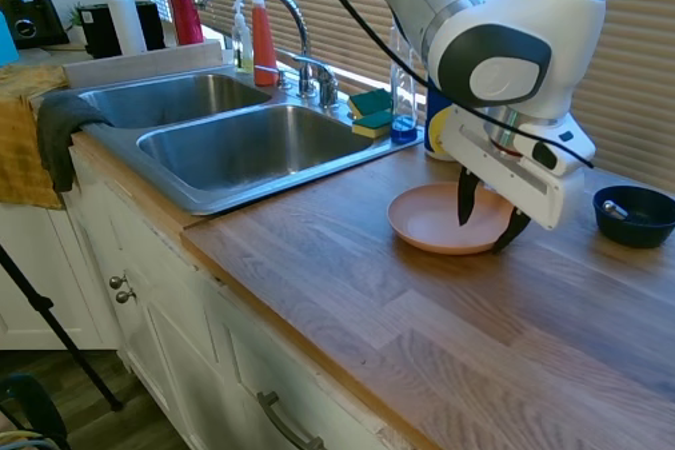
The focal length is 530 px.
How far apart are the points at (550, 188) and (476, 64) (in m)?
0.18
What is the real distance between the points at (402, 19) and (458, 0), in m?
0.08
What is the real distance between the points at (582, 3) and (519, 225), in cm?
26.4
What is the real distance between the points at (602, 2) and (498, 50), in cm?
11.4
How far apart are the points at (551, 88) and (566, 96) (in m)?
0.03
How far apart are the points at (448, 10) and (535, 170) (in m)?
0.19
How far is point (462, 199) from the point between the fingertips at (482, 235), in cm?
5.8
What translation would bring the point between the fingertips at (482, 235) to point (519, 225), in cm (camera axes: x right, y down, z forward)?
3.6, -1.3, -7.7
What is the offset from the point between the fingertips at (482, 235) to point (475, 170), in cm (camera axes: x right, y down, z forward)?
-1.7, -8.2, -6.4
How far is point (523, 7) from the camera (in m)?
0.47
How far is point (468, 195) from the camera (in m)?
0.70
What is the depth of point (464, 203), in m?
0.71
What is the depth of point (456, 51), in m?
0.46
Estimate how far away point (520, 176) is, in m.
0.61
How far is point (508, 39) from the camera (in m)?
0.46
